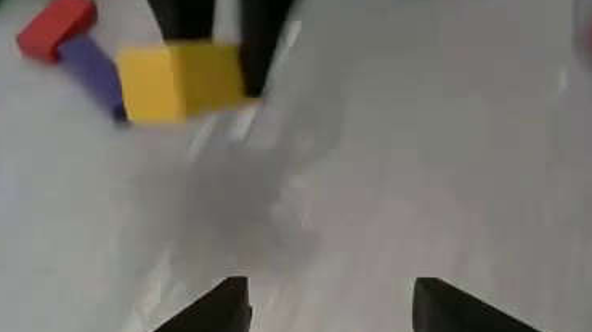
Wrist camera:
<question>Using the yellow block at (178, 76) as the anchor, say whether the red block at (68, 16) is right or left of it in the image.</question>
<answer>left</answer>
<question>Is the yellow block at (178, 76) under 10 mm across? Yes or no?</question>
<answer>no</answer>
<question>Relative to the red block at (68, 16), is the yellow block at (178, 76) farther from or closer to the camera?</question>
<answer>closer</answer>
